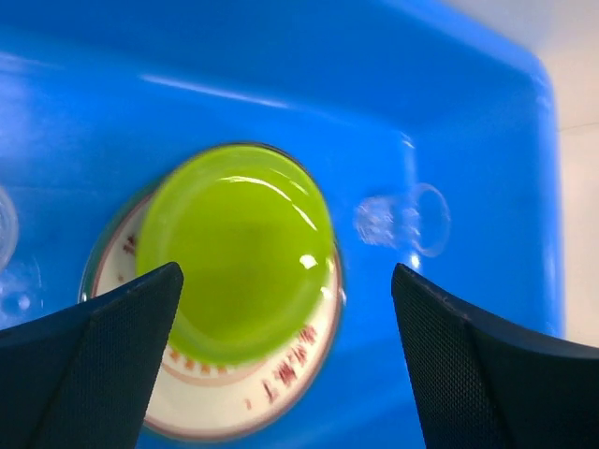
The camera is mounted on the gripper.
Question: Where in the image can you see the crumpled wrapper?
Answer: No crumpled wrapper visible.

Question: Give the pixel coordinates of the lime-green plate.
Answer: column 235, row 253

